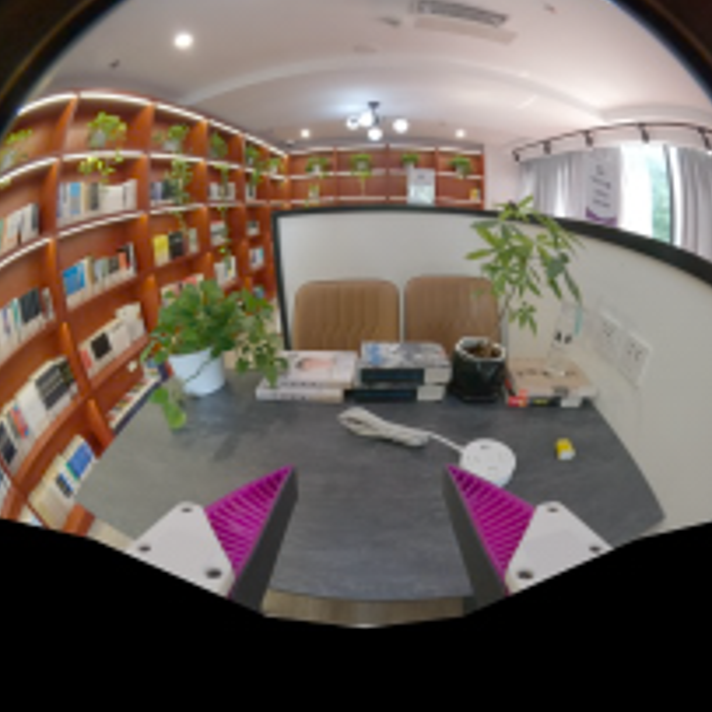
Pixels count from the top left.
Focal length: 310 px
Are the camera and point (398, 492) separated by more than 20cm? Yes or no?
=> Yes.
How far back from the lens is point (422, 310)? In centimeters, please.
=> 120.5cm.
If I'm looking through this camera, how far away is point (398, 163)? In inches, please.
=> 160.5in.
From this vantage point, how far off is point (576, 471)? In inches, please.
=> 17.3in.
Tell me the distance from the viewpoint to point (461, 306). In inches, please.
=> 47.4in.
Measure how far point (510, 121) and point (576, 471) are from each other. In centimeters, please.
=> 359.3cm.
